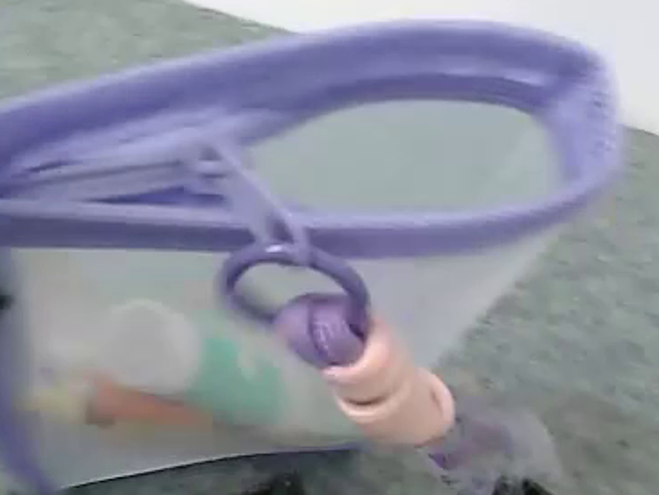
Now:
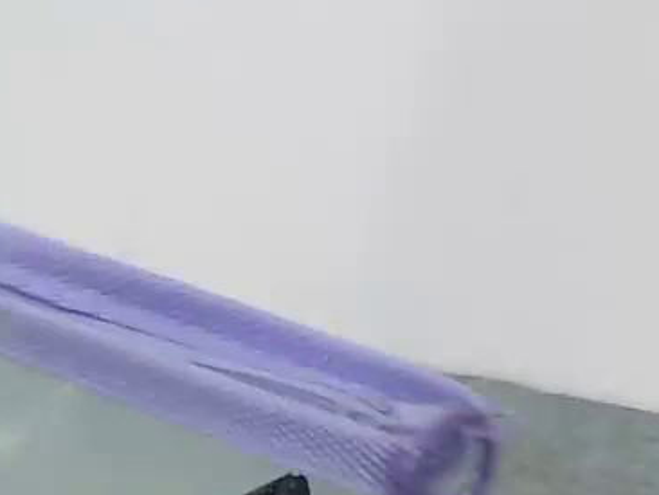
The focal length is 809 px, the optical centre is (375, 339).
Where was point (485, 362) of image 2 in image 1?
[624, 110]
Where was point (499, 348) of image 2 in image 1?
[643, 95]
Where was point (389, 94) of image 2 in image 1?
out of view
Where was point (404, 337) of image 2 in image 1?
hidden
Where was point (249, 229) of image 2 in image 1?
out of view
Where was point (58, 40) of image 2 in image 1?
out of view
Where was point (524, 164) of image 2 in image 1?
out of view
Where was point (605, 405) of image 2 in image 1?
out of view
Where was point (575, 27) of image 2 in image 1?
out of view
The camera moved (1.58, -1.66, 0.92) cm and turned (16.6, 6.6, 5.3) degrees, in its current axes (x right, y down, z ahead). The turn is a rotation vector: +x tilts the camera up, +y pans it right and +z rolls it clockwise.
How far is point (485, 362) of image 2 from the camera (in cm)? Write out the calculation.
Match in image 1: (624, 110)
Lens distortion: small
Without the rotation = (624, 110) rotated by (-16.6, -6.6, -5.3) degrees = (507, 337)
Disparity in y = 337 - 362 = -25 px
Pixels from centre = 337 - 339 = -2 px
Depth = (focal length · move down - pixels from centre · move ahead) / disparity = (809 · (-1.66) - (-2) · 0.92) / (-25) = (-1342.94 - (-1.84)) / (-25) = -1341.1 / (-25) = 53.6 cm
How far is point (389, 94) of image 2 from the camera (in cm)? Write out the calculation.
Match in image 1: out of view, so can't triangulate
Estimated depth ≈ 46.0 cm
